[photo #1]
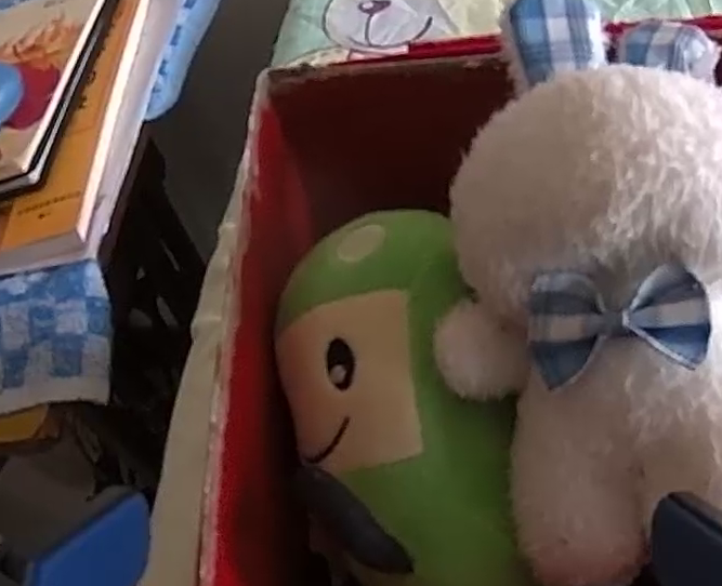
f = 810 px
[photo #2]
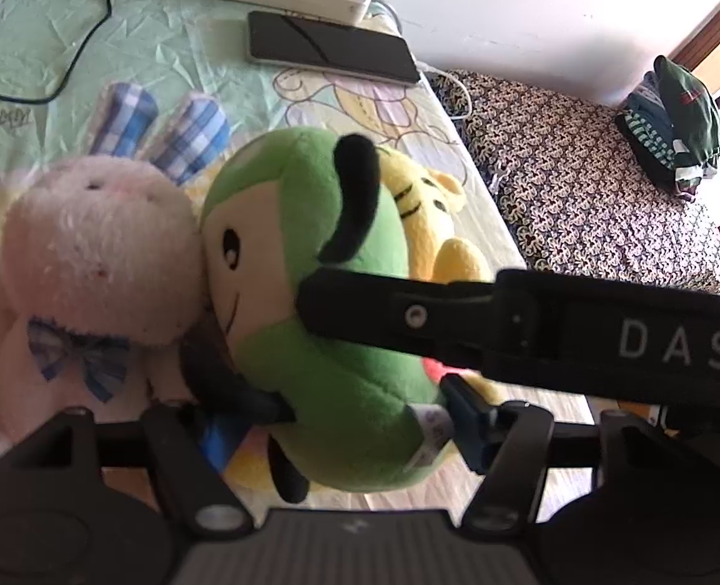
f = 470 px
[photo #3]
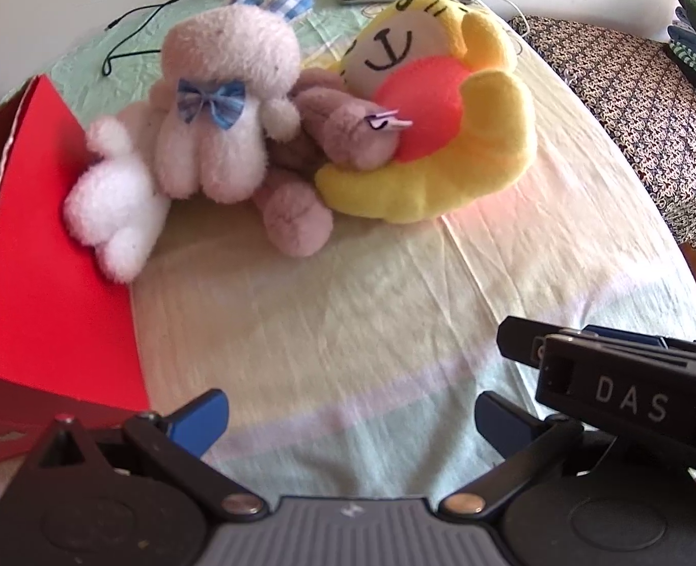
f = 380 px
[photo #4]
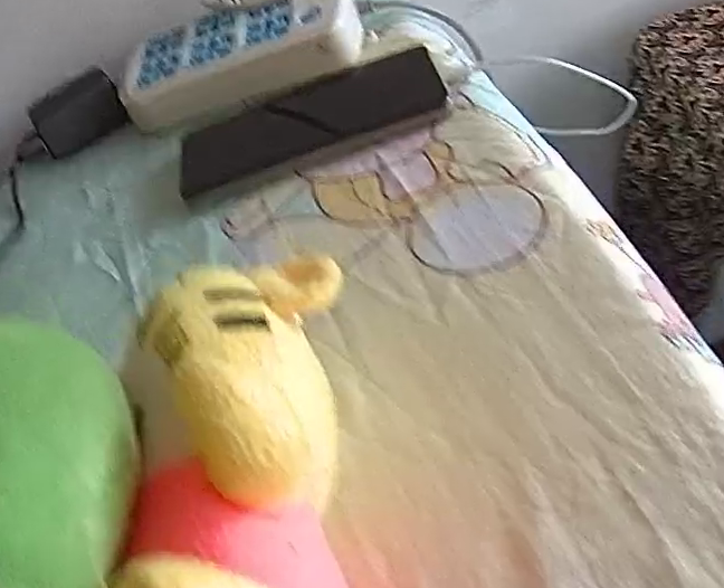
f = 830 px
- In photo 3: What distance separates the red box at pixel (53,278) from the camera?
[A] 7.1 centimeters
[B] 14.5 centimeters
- [B] 14.5 centimeters
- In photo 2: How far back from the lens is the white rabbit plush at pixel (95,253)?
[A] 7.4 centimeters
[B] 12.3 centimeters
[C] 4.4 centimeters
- [B] 12.3 centimeters
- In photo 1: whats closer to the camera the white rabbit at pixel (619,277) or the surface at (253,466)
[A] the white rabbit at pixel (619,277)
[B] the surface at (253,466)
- [A] the white rabbit at pixel (619,277)
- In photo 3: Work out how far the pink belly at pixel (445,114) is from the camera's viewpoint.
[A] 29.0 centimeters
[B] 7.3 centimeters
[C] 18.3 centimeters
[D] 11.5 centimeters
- [C] 18.3 centimeters
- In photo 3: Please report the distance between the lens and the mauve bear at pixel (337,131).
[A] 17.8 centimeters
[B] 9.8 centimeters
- [A] 17.8 centimeters
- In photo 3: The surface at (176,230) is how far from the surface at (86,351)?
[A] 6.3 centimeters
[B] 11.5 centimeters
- [B] 11.5 centimeters
